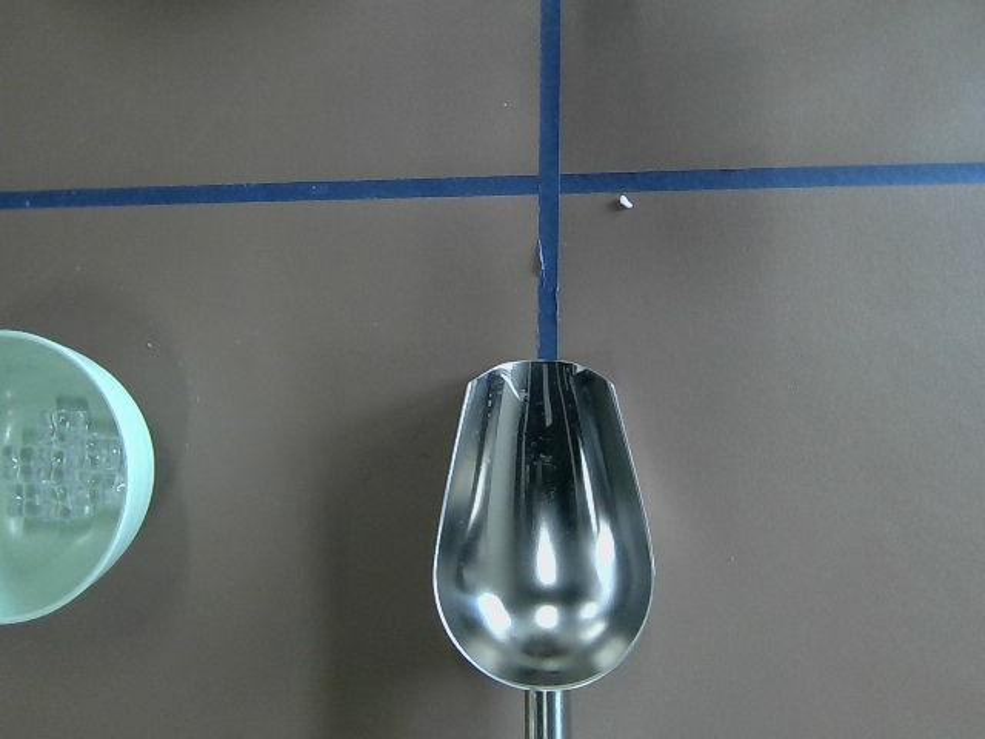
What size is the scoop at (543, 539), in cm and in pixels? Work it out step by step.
Real span ~ 14.9 cm
Opposite edges: (543, 361), (543, 692)
Apparent span = 692 - 361 = 331 px
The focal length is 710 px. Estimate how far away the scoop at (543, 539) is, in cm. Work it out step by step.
Depth = focal length * real span / apparent span = 710 * 14.9 / 331 = 32.0 cm
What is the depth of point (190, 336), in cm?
38.0
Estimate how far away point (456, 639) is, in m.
0.311
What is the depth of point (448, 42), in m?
0.369
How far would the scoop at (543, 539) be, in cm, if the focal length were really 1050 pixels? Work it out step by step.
Depth = focal length * real span / apparent span = 1050 * 14.9 / 331 = 47.3 cm
